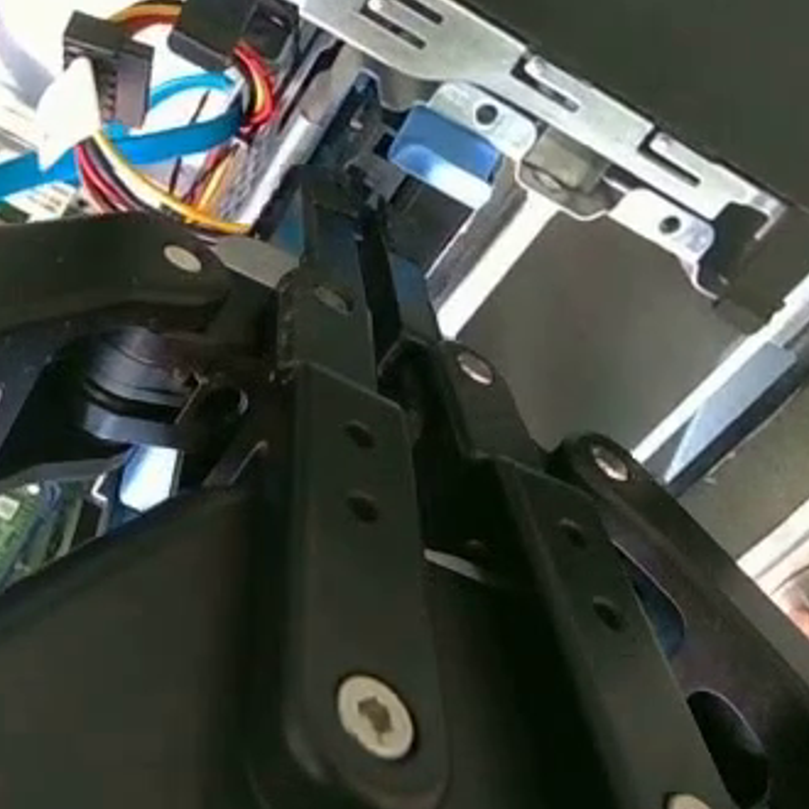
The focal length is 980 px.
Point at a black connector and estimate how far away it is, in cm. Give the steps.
Pixel: (123, 62)
Endpoints: (107, 23), (107, 121)
Size in pixels = 121 − 23 = 98 px
Real size ≈ 1.7 cm
Distance = focal length × real size ÷ size in pixels = 980 × 1.7 ÷ 98 = 17.0 cm
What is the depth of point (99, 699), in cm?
6.4
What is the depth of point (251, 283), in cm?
12.0
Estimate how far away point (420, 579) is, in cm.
7.7
